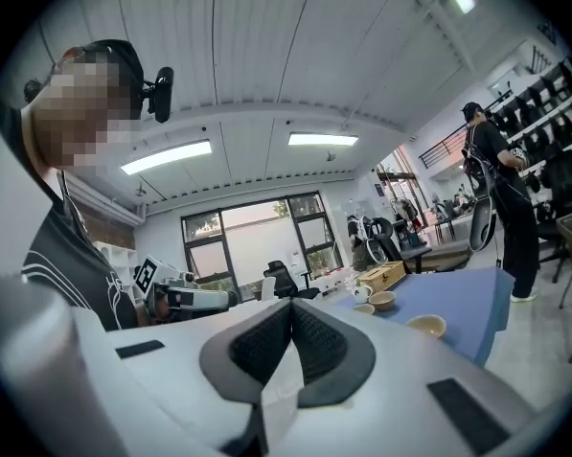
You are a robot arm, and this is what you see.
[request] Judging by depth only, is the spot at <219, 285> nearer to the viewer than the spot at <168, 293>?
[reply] No.
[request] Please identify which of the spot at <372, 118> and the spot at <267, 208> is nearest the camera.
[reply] The spot at <372, 118>.
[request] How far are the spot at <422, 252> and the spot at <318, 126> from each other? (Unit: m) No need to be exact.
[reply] About 2.4 m.
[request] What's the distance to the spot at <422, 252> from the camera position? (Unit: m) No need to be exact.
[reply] About 1.1 m.
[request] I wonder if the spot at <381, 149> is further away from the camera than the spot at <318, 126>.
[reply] Yes.
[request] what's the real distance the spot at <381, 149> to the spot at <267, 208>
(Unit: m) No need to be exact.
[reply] About 3.3 m.
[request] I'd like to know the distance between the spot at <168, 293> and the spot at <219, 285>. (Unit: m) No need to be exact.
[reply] About 3.4 m.
